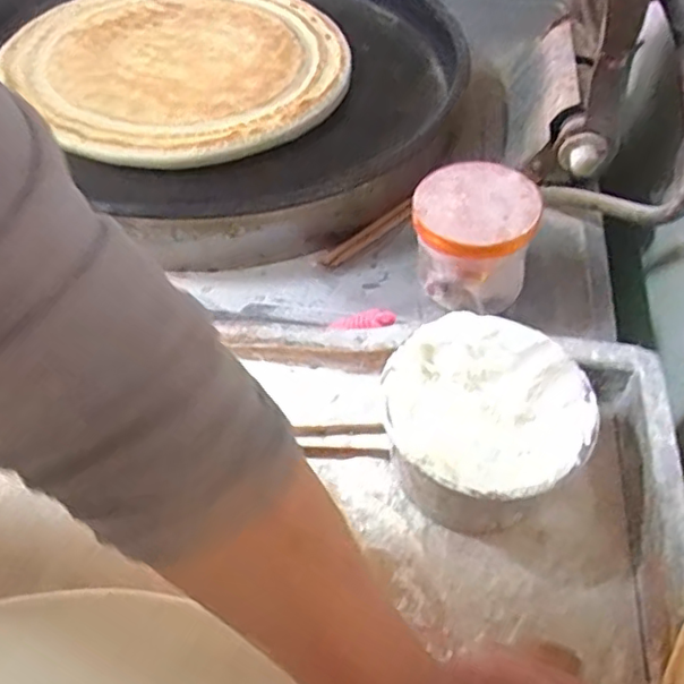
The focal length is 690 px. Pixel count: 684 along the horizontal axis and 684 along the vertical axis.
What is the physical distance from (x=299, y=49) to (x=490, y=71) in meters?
0.23

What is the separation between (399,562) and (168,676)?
0.504ft

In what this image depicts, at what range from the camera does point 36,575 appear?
0.44m

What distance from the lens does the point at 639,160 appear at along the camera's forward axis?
2.780ft

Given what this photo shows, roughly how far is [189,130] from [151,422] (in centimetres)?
48.4

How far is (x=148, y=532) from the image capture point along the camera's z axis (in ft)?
0.96

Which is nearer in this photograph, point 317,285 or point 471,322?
point 471,322

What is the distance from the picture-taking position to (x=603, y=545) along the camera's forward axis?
449 millimetres

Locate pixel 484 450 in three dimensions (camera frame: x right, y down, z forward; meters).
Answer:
(0.090, 0.069, 0.438)

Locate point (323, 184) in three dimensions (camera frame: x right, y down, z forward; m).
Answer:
(-0.015, -0.130, 0.567)

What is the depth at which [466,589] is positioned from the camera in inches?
17.08

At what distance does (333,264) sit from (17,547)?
0.34 metres

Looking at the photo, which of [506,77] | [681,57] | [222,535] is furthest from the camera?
[506,77]

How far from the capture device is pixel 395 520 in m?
0.46

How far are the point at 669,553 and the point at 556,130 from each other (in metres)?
0.39

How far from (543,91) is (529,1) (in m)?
0.30

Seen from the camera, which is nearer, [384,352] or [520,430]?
[520,430]

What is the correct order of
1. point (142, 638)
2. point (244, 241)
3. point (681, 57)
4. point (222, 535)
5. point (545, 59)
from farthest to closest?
point (545, 59)
point (244, 241)
point (681, 57)
point (142, 638)
point (222, 535)

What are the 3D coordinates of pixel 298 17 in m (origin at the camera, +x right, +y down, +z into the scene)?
(-0.052, -0.385, 0.815)

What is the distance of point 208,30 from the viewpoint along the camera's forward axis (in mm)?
805

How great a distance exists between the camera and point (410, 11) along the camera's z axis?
2.659 feet

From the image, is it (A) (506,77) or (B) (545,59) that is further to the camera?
(A) (506,77)

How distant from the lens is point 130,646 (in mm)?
403
